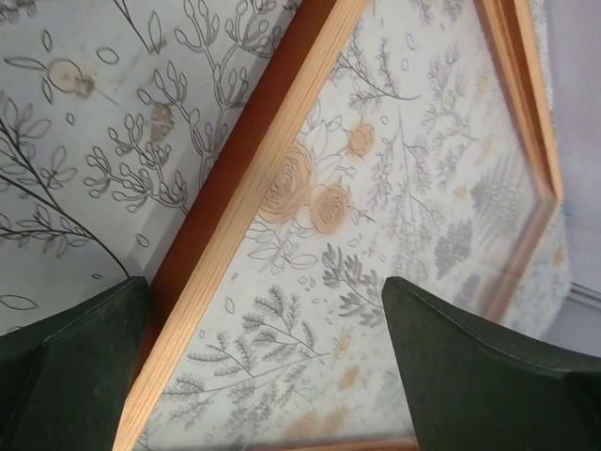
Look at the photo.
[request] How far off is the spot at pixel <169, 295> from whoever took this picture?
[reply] Approximately 6in
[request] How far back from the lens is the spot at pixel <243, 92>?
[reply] Approximately 6in
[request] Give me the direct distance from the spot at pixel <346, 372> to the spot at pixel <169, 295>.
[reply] Approximately 7in
